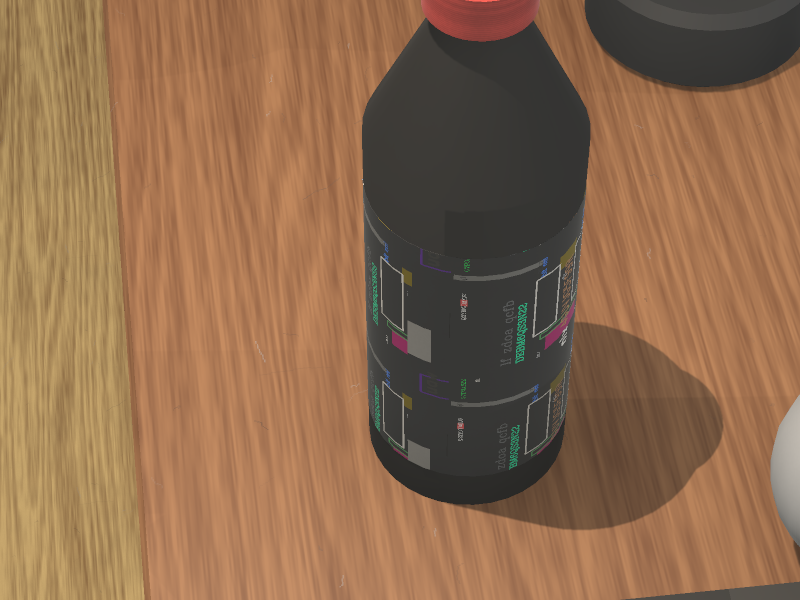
The picture puts the surface at (416, 63) at a depth of 550 mm.
Relative to the camera, the surface at (770, 356) sits at a depth of 694 mm.
Of the surface at (167, 265) and the surface at (374, 112), the one nearer the lens is the surface at (374, 112).
The range from the camera to the surface at (354, 190) is 742 mm.
Checking the surface at (722, 528) against the surface at (697, 68), the one with less depth is the surface at (722, 528).
The surface at (722, 528) and the surface at (374, 112) sit about 178 mm from each other.
The surface at (697, 68) and the surface at (416, 63) sit about 237 mm from each other.
